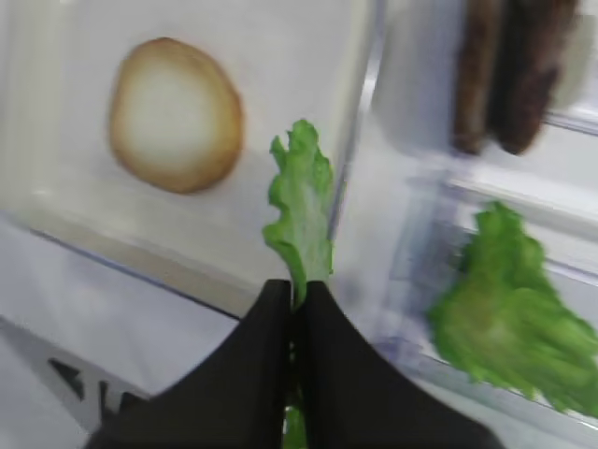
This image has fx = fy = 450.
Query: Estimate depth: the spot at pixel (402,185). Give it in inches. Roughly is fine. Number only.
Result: 11
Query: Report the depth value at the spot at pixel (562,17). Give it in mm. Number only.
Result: 159
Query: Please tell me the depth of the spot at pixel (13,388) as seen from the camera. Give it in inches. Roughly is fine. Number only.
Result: 18
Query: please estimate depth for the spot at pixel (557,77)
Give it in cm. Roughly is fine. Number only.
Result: 16
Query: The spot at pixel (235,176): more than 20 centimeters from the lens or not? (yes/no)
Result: yes
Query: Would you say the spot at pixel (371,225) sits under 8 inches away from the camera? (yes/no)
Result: no
